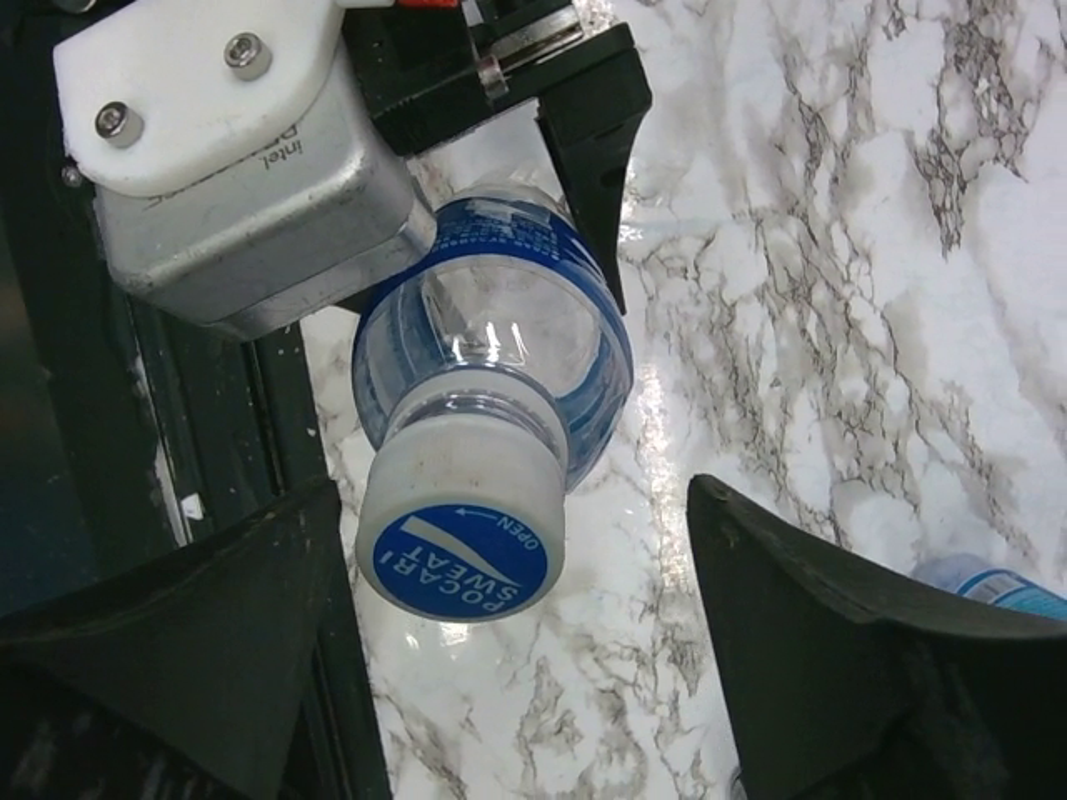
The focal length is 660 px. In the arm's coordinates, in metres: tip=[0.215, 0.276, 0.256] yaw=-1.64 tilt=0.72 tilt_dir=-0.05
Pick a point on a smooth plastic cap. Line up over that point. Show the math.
Smooth plastic cap: at (460, 517)
Where the gripper would land: (511, 489)
Gap right in the image ~ -0.002 m
Gap up in the image ~ 0.015 m (measured in the arm's xy plane; from this camera angle, the point appears below the landing spot)
Image right, in the arm's axes = (cos(yaw), sin(yaw)) = (cos(-1.64), sin(-1.64)) = (-0.069, -0.998)
Image up, in the arm's axes = (-sin(yaw), cos(yaw)) = (0.998, -0.069)
Move = gap right * image right + gap up * image up = -0.002 * (-0.069, -0.998) + 0.015 * (0.998, -0.069) = (0.015, 0.001) m
Goal = tip + move = (0.215, 0.276) + (0.015, 0.001) = (0.230, 0.277) m
Length of the move = sqrt(0.015**2 + 0.001**2) = 0.015 m
Lined up before the move (within 0.02 m)? 0.015 < 0.02, so yes
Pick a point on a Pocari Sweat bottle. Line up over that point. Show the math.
Pocari Sweat bottle: at (494, 359)
Where the gripper would land: (511, 489)
Gap right in the image ~ 0.000 m
Gap up in the image ~ 0.032 m
Image right, in the arm's axes = (cos(yaw), sin(yaw)) = (cos(-1.64), sin(-1.64)) = (-0.069, -0.998)
Image up, in the arm's axes = (-sin(yaw), cos(yaw)) = (0.998, -0.069)
Move = gap right * image right + gap up * image up = 0.000 * (-0.069, -0.998) + 0.032 * (0.998, -0.069) = (0.032, -0.002) m
Goal = tip + move = (0.215, 0.276) + (0.032, -0.002) = (0.247, 0.274) m
Length of the move = sqrt(0.032**2 + (-0.002)**2) = 0.032 m
Lined up before the move (within 0.02 m)? 0.032 >= 0.02, so no
